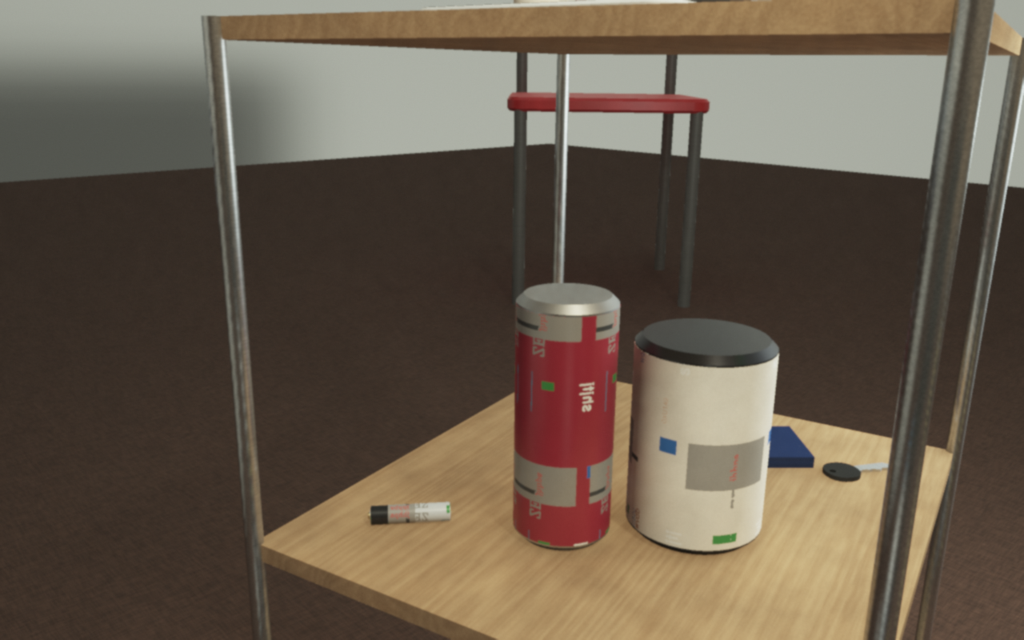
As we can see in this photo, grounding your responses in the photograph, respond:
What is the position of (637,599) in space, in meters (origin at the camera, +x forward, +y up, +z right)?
(0.416, -0.134, 0.060)

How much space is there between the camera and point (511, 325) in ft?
5.997

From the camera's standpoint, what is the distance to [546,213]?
3.256 m

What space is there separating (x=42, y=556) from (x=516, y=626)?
0.766 metres

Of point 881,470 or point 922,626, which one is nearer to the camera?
point 881,470

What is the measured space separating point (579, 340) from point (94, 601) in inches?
27.28

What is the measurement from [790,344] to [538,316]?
140.7cm

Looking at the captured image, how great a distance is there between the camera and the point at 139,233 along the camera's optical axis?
277.4cm

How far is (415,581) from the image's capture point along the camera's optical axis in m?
0.429

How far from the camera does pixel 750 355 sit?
0.428 m

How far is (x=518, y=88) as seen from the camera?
222.3cm

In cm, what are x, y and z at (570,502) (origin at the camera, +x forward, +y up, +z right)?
(44.5, -9.3, 3.0)

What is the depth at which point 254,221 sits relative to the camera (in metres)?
3.013

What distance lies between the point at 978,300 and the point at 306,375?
117.0cm

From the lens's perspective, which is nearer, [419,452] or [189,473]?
[419,452]

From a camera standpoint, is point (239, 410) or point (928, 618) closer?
point (239, 410)

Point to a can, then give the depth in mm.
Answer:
(700, 434), 433 mm

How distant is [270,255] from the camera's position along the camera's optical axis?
2470 mm

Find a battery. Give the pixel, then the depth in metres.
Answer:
(410, 513), 0.478 metres
